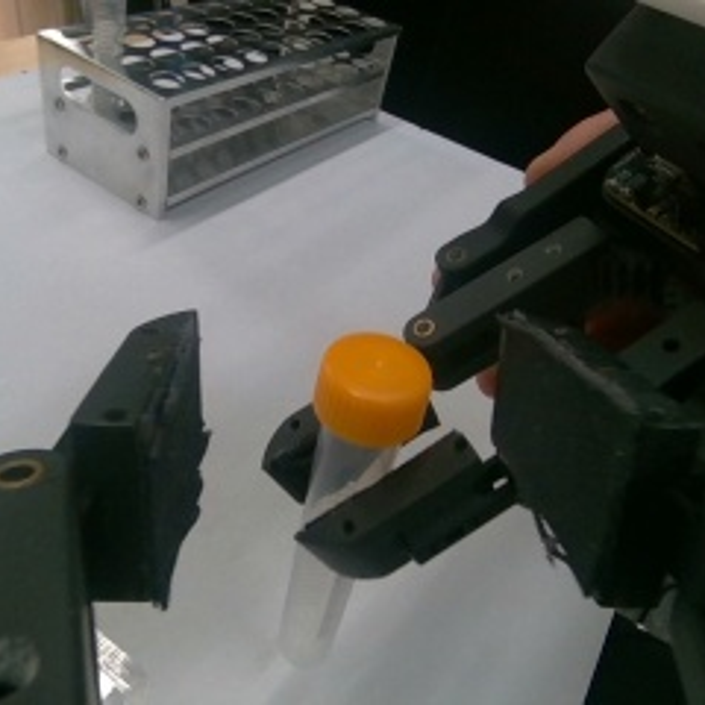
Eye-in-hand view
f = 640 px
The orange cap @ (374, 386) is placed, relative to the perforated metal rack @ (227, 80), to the right in this shot.
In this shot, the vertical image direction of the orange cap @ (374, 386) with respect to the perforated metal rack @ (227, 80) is down.
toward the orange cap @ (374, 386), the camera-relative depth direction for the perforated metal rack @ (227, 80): closer
